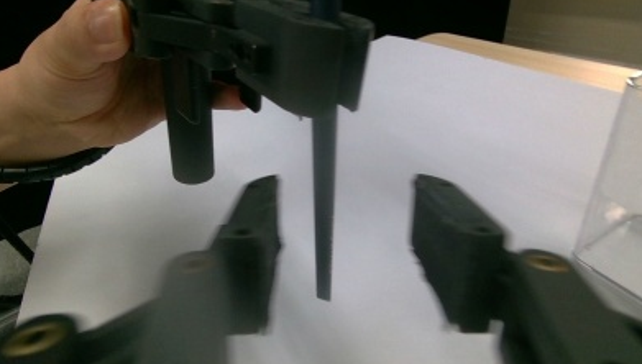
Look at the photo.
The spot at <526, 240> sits 0.21 m from the camera.
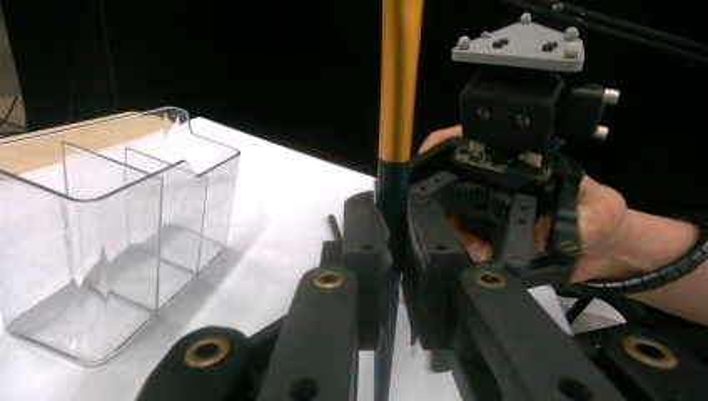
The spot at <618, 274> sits 0.24 m from the camera.
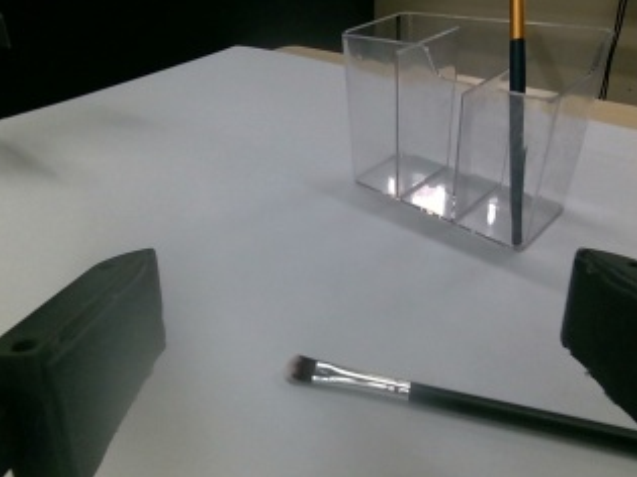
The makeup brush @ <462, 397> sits 0.17 m from the camera.
